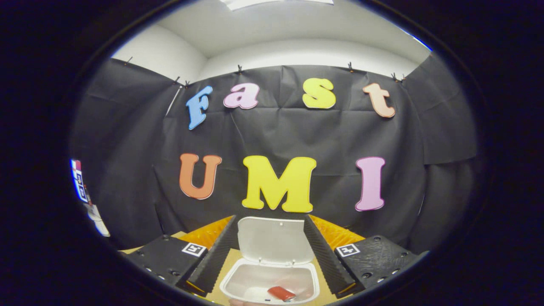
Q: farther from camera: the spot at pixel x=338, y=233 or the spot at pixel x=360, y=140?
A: spot at pixel x=360, y=140
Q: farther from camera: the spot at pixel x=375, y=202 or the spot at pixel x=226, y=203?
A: spot at pixel x=226, y=203
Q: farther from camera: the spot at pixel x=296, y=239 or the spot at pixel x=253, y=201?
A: spot at pixel x=253, y=201
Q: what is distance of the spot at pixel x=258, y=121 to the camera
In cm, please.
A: 68.9
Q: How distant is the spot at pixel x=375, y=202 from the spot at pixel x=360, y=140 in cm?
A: 36.0
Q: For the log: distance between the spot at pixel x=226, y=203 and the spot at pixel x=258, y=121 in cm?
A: 52.0
